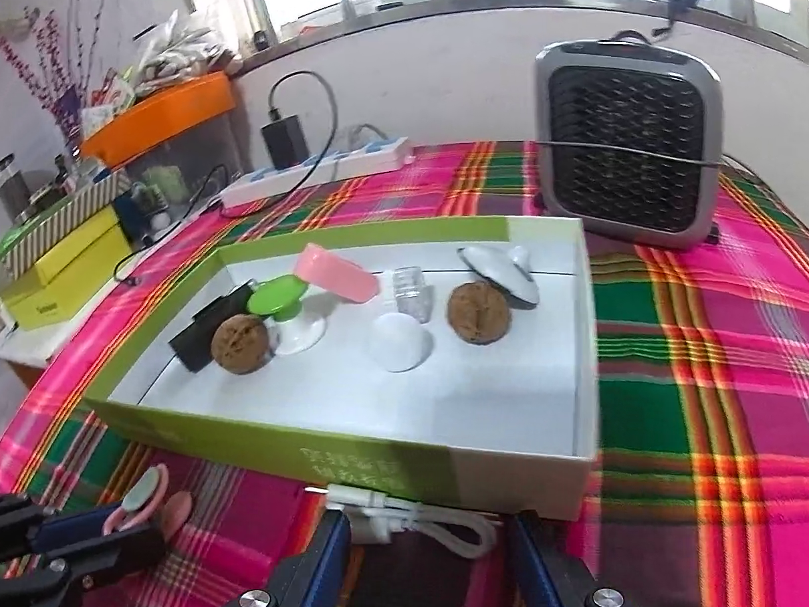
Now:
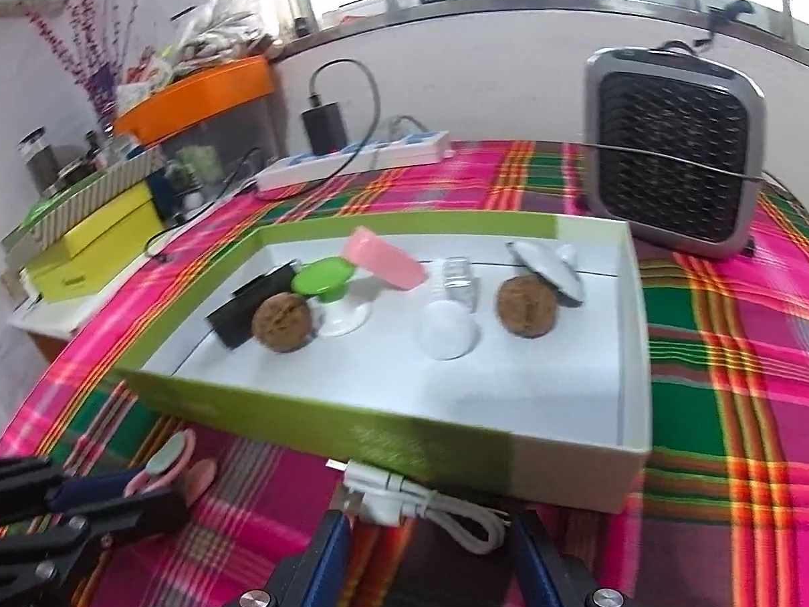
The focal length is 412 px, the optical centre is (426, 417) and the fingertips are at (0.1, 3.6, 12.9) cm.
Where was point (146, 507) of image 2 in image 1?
[124, 545]
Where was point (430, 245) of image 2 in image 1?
[383, 255]
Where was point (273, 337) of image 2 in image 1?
[230, 359]
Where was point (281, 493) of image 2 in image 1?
[246, 517]
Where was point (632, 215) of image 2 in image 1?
[589, 210]
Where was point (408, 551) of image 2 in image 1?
[365, 568]
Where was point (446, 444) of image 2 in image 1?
[394, 460]
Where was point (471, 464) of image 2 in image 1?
[421, 479]
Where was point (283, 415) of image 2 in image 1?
[242, 438]
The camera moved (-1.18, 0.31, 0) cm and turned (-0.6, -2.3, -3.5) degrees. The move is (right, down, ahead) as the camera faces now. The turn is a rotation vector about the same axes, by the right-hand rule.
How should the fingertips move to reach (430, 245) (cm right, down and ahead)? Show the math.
Match in image 1: (383, 255)
Lens distortion: too large to triangulate
Depth by eye ≈ 22.6 cm
Right of the camera ≈ 0.2 cm
Down from the camera ≈ -10.1 cm
Offset = (right, down, depth) - fingertips = (0.2, -10.1, 22.6) - (0.1, 3.6, 12.9) = (0.1, -13.7, 9.7) cm
If I closed now, would that point be between the fingertips? no
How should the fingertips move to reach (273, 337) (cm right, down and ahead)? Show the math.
Match in image 1: (230, 359)
Lens distortion: too large to triangulate
Depth by eye ≈ 18.9 cm
Right of the camera ≈ -7.5 cm
Down from the camera ≈ -3.9 cm
Offset = (right, down, depth) - fingertips = (-7.5, -3.9, 18.9) - (0.1, 3.6, 12.9) = (-7.6, -7.5, 6.0) cm
If I closed now, would that point be between the fingertips? no
